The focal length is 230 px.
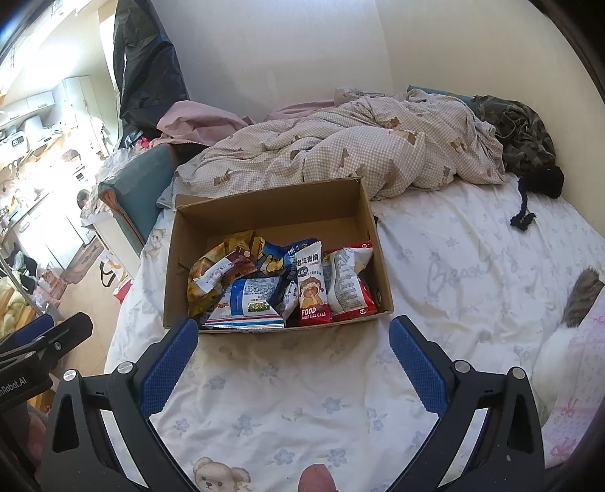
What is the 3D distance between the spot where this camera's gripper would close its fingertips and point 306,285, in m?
0.16

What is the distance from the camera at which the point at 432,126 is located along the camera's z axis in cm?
48.7

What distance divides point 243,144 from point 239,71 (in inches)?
41.82

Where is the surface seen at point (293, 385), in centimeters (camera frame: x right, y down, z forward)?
(0.1, 16.8, 25.9)

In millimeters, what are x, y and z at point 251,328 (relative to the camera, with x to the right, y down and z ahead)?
(-51, 94, 272)

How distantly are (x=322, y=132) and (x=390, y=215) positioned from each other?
33.5 centimetres

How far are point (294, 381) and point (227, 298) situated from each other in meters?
0.14

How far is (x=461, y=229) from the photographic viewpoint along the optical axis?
1.255 feet

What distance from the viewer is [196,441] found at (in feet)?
0.67

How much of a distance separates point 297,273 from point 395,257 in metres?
0.18

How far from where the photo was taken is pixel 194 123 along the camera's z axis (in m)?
0.91

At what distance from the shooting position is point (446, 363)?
2.57 inches

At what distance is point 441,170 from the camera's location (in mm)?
467

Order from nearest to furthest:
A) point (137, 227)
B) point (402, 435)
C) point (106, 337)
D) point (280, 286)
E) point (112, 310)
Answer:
point (402, 435) < point (280, 286) < point (137, 227) < point (106, 337) < point (112, 310)

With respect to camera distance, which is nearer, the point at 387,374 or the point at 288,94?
the point at 387,374

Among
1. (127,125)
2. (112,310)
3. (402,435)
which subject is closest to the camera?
(402,435)

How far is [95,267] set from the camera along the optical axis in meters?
1.53

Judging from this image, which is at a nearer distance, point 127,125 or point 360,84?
point 127,125

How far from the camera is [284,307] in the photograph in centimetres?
28.1

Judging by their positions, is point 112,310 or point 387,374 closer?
point 387,374

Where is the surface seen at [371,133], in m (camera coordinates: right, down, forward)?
(0.187, -0.279, 0.480)

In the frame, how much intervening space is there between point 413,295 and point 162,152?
94.7cm

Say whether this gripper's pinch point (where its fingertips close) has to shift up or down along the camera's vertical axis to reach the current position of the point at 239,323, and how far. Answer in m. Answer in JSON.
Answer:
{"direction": "down", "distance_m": 0.054}

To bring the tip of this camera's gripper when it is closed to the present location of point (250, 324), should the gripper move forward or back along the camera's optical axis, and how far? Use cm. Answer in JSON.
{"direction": "forward", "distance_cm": 14.7}

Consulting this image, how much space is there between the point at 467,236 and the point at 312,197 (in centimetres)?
32.0

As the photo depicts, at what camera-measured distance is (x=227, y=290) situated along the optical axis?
0.30 m

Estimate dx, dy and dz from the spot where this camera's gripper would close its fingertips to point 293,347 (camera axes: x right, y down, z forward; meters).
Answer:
(0.000, 0.094, 0.169)
